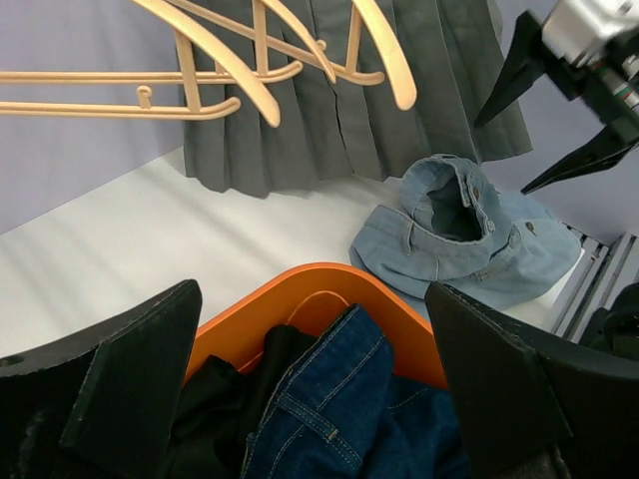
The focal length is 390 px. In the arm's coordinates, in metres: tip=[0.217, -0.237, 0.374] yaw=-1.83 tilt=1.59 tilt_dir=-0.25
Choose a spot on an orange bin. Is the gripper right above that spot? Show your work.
Orange bin: pixel (310, 294)
Spot straight below the gripper: (299, 436)
Offset right in the picture ≈ 0.006 m
Offset up in the picture ≈ 0.159 m
Picture right, in the arm's axes = (cos(yaw), sin(yaw)) = (cos(-1.83), sin(-1.83)) = (-0.256, -0.967)
Picture up, in the arm's axes = (-sin(yaw), cos(yaw)) = (0.967, -0.256)
Move = offset right × picture right + offset up × picture up = 0.006 × (-0.256, -0.967) + 0.159 × (0.967, -0.256) = (0.152, -0.047) m
Goal = tip + move = (0.217, -0.237) + (0.152, -0.047) = (0.369, -0.284) m
Length of the move = √(0.152² + (-0.047)²) = 0.159 m
Lined up (within 0.02 m)? 0.159 ≥ 0.02, so no
